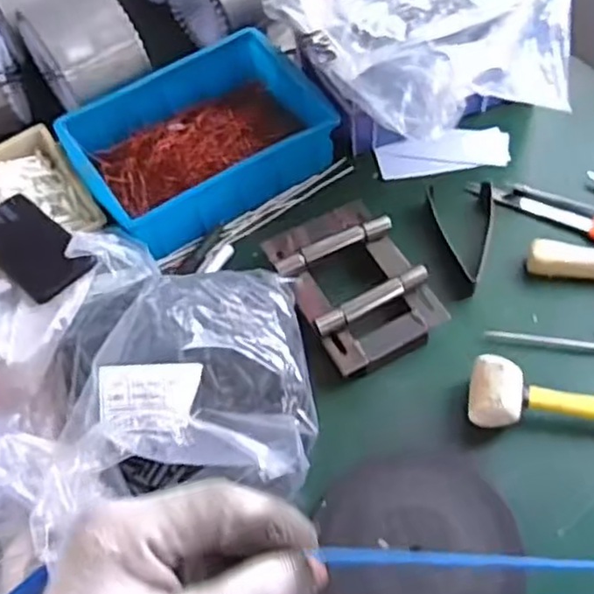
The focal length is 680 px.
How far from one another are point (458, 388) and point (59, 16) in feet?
2.167

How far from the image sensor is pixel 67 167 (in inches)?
33.15

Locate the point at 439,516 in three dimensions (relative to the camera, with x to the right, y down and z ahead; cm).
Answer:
(13.3, 20.5, 61.5)

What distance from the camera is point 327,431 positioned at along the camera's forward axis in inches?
27.28

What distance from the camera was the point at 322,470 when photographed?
66.8cm

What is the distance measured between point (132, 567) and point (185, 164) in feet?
2.305

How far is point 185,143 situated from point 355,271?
0.292 meters

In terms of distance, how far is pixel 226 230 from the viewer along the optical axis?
85.2 centimetres

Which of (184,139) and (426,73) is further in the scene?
(184,139)

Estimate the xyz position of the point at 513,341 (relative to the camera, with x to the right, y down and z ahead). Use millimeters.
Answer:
(240, 49, 736)

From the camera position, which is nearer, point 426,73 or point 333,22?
point 333,22

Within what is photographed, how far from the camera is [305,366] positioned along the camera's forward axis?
706 mm

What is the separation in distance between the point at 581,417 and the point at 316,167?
440 mm

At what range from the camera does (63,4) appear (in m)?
0.875

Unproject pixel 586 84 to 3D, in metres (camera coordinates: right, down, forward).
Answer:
(0.400, -0.293, 0.930)

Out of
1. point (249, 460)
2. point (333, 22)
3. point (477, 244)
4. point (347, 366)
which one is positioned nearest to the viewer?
point (249, 460)

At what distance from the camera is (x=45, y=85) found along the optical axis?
0.996 meters

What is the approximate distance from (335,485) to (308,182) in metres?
0.398

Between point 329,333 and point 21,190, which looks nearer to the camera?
point 329,333

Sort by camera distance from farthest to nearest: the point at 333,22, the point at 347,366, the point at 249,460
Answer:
the point at 347,366 > the point at 333,22 > the point at 249,460

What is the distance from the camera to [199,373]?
63.6 cm

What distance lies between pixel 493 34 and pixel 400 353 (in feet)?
1.239

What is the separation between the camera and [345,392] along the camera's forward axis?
71.5cm
